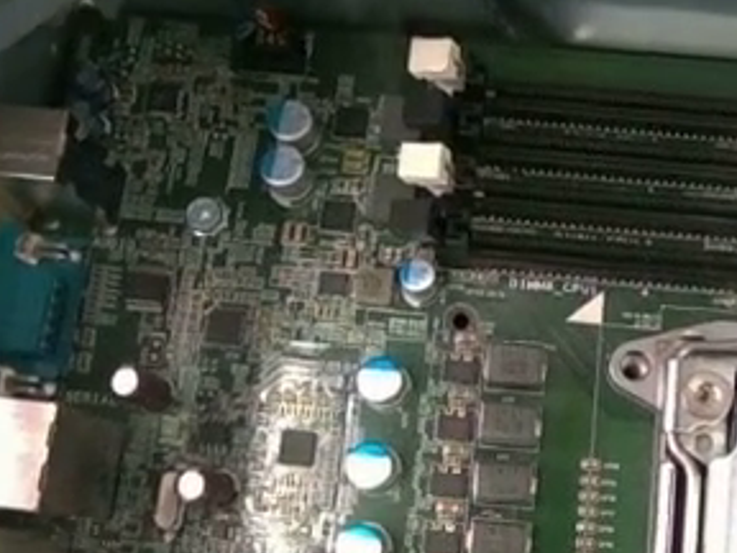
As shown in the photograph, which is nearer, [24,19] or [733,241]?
[24,19]

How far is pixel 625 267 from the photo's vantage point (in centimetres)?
18.4

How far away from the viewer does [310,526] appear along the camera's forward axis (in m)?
0.18

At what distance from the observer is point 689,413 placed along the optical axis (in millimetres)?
170

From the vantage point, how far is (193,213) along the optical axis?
198 millimetres

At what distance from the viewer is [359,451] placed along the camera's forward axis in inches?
6.85

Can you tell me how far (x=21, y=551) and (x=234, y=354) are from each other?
4.7 cm

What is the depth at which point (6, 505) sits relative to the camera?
0.16 meters

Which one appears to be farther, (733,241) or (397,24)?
(397,24)

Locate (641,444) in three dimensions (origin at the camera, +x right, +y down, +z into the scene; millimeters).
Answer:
(48, 30, 175)

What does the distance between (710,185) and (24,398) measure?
0.13m

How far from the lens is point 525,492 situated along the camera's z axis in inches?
6.72

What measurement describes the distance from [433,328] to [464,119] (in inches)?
1.51

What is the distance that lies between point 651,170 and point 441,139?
0.04 meters

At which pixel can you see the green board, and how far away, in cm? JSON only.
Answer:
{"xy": [241, 467], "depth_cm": 18.5}

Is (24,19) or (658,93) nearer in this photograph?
(24,19)

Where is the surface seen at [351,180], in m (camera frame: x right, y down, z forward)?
(-0.002, -0.018, 0.197)

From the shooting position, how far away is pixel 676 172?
0.18m
